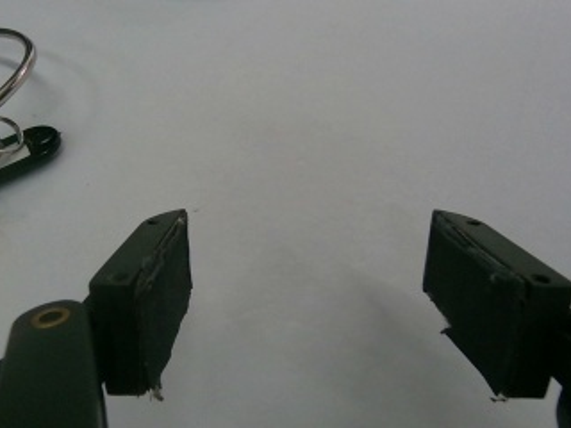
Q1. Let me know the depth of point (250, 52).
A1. Around 18 centimetres.

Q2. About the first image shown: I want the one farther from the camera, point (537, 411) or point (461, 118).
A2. Point (461, 118).

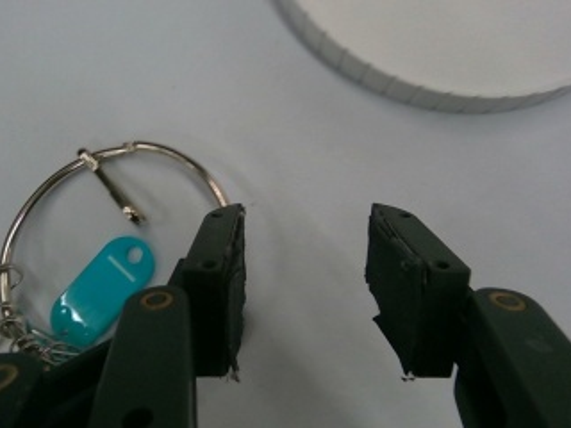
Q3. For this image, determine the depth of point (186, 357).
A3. Around 6 centimetres.

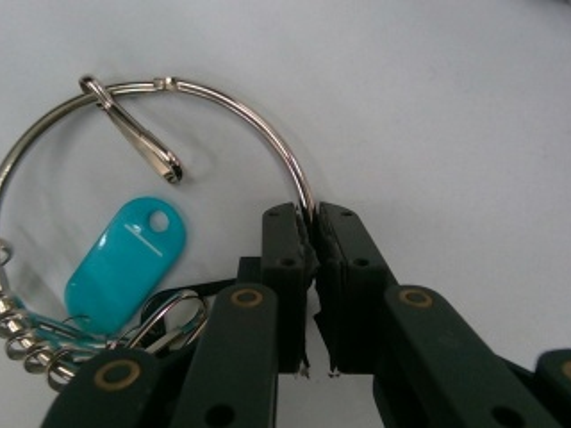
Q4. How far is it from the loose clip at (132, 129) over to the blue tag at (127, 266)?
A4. Around 4 centimetres.

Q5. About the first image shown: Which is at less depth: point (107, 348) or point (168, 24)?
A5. Point (107, 348).

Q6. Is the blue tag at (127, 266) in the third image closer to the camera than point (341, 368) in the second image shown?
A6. Yes.

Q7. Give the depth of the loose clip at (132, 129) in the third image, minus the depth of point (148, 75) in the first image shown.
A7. -6 centimetres.

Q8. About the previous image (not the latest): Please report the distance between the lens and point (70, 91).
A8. Around 15 centimetres.

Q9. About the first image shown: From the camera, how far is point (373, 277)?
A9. Around 13 centimetres.

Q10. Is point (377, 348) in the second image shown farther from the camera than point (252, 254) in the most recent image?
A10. Yes.

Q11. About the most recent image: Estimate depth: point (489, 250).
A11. Around 11 centimetres.

